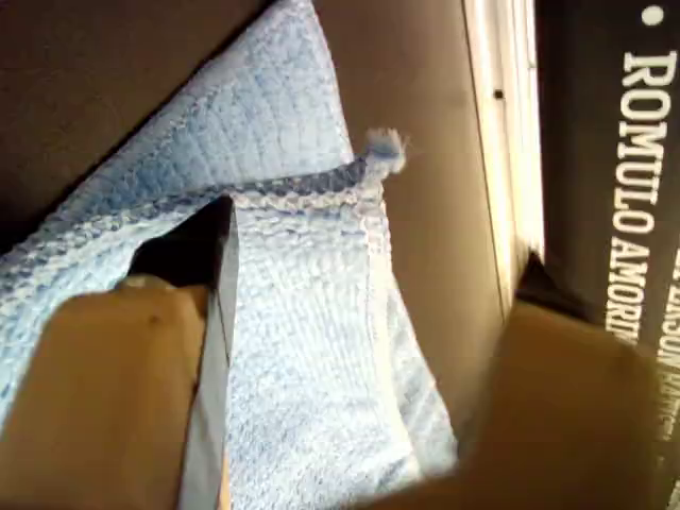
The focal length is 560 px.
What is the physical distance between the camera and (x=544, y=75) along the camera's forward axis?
1.134 ft

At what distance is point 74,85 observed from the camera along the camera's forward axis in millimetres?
120

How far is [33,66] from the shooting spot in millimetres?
113

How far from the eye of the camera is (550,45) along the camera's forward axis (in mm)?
329

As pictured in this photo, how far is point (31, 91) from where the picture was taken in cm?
11.4

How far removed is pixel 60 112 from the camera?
0.391ft
